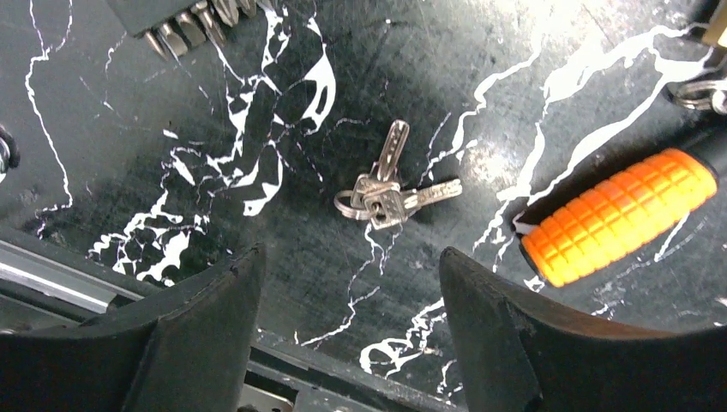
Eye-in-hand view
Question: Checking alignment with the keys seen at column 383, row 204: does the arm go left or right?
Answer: right

